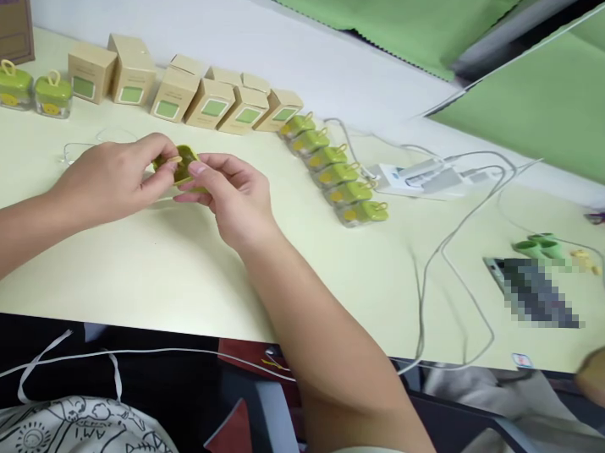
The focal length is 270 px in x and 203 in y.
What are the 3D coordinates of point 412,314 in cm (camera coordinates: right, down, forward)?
(14.0, 17.0, 52.2)

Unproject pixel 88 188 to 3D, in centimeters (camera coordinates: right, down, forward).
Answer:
(-15.4, -4.4, 17.0)

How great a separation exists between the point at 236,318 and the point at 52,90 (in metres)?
0.43

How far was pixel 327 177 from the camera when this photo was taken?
53.3 cm

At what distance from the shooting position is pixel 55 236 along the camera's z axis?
161 mm

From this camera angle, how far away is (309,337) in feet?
0.97

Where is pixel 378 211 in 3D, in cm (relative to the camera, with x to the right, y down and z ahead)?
(9.7, -2.8, 52.1)

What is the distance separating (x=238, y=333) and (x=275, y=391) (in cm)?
21.3

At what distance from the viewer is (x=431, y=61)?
673 mm

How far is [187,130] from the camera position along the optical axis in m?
0.42

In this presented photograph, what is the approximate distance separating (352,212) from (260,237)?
27.1cm

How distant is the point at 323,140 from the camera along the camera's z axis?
1.805 ft

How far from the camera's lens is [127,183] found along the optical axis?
18.9 cm

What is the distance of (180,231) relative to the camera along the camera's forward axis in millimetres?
315

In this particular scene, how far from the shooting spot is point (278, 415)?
39.4 cm

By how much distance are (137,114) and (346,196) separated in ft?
1.20
